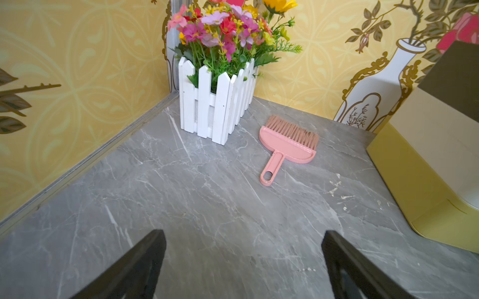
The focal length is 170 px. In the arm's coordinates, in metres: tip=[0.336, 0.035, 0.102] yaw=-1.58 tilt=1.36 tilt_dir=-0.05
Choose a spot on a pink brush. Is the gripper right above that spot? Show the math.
Pink brush: at (292, 143)
Spot straight below the gripper: (221, 289)
Offset right in the image ~ 0.125 m
Offset up in the image ~ 0.227 m
Image right, in the arm's axes = (cos(yaw), sin(yaw)) = (cos(-1.58), sin(-1.58)) = (-0.009, -1.000)
Image up, in the arm's axes = (-sin(yaw), cos(yaw)) = (1.000, -0.009)
Move = offset right * image right + offset up * image up = 0.125 * (-0.009, -1.000) + 0.227 * (1.000, -0.009) = (0.226, -0.127) m
Goal = tip + move = (0.336, 0.035) + (0.226, -0.127) = (0.562, -0.092) m
Length of the move = sqrt(0.226**2 + (-0.127)**2) = 0.259 m
Lined up (within 0.02 m)? 0.259 >= 0.02, so no
